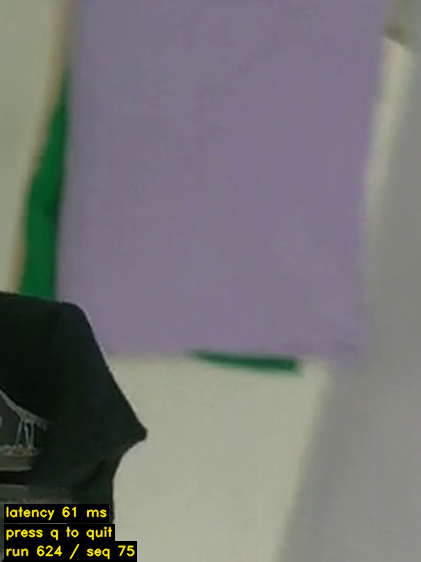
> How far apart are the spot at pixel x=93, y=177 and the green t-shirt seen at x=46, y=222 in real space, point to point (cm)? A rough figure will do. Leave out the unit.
4
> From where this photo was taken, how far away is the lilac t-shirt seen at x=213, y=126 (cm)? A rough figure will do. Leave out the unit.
50
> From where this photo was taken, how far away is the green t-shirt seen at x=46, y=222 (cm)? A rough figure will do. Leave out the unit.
48
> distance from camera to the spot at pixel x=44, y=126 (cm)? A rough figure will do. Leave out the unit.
52
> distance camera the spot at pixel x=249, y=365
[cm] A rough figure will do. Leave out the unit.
60
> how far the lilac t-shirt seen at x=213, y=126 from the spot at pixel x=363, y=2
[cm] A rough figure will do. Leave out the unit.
13
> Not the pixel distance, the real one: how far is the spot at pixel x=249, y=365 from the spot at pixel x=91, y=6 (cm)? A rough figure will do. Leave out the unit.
26
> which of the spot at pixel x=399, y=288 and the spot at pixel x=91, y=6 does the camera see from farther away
spot at pixel x=399, y=288
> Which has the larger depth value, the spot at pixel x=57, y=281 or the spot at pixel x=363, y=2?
spot at pixel x=363, y=2
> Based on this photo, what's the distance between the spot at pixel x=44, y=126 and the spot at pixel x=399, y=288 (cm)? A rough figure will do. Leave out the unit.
28
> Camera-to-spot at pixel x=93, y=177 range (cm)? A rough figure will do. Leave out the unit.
46
